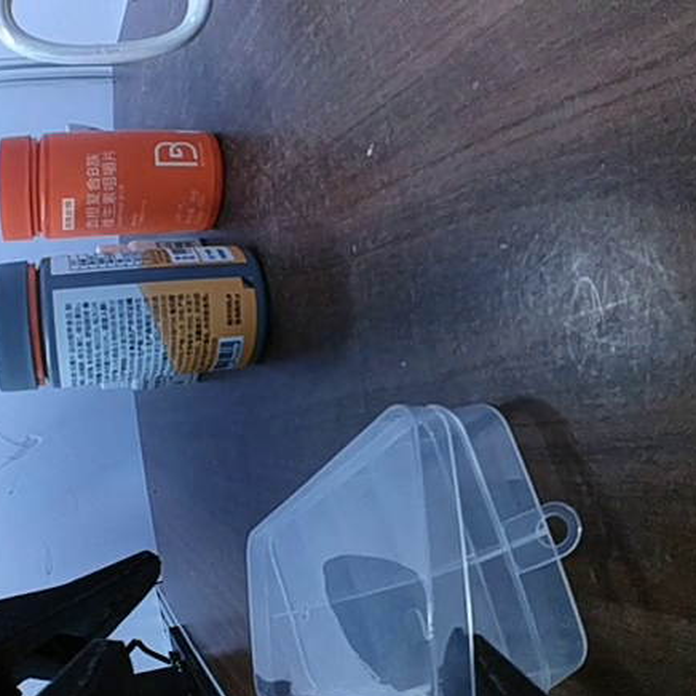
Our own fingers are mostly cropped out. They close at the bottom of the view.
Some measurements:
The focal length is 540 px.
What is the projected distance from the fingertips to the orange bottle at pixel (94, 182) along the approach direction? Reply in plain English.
Counting only the direction the gripper points, the orange bottle at pixel (94, 182) is ahead of the jaw tips by 17.5 cm.

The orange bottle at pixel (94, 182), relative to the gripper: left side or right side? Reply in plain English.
Compared with the jaws, the orange bottle at pixel (94, 182) is off to the left.

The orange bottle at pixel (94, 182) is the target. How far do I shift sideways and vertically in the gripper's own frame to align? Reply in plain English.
To line the gripper up with the orange bottle at pixel (94, 182) in its own frame, it should move 8.4 cm to the left and 7.8 cm up.

